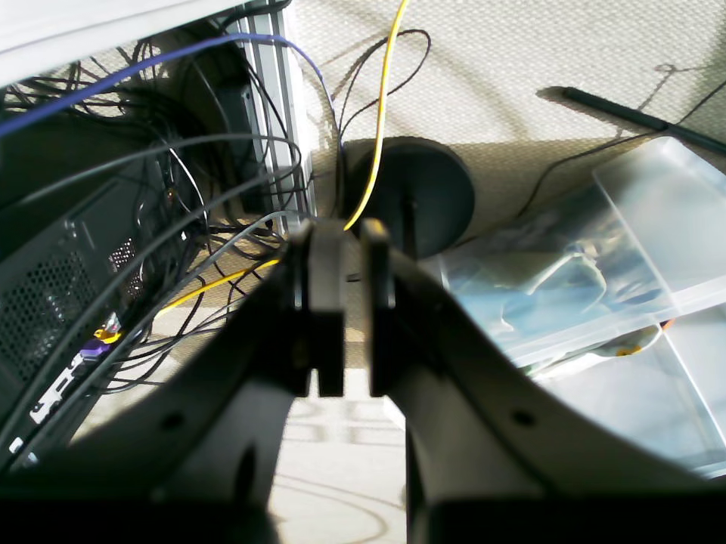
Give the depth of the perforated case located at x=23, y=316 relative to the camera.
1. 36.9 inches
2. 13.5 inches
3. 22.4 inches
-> 2. 13.5 inches
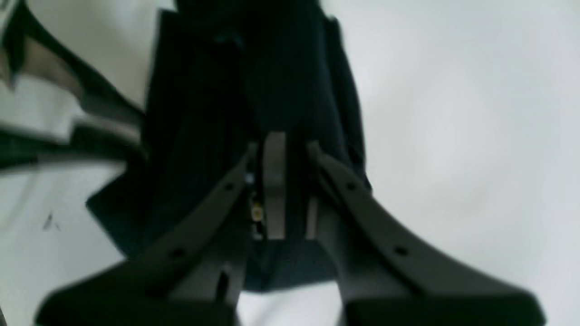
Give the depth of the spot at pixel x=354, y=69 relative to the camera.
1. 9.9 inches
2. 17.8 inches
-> 1. 9.9 inches
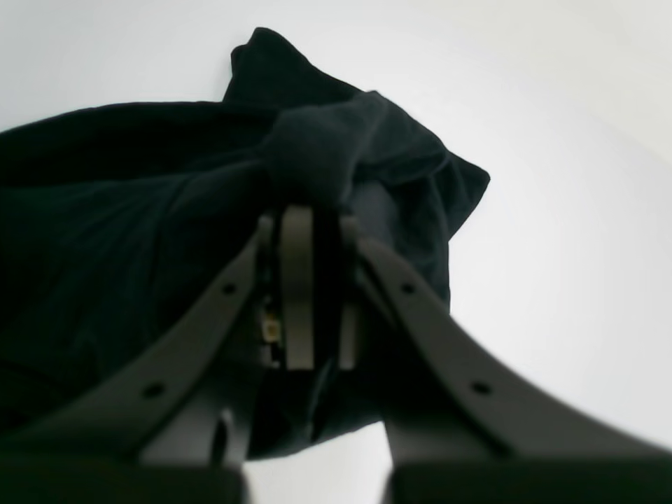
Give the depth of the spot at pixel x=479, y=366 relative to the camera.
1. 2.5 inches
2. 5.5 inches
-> 1. 2.5 inches
